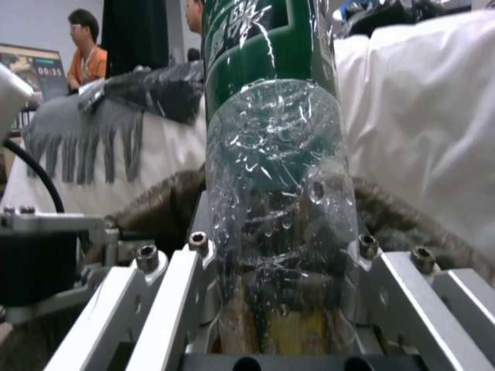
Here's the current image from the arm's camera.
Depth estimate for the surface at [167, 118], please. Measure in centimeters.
45.6 centimeters

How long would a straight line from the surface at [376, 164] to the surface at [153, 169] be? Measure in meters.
0.378 meters

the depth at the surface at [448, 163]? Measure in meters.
0.281 meters

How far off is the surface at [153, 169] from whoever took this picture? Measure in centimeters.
47.7 centimeters

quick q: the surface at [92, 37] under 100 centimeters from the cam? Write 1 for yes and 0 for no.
0

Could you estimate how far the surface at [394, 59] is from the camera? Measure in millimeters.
304 millimeters

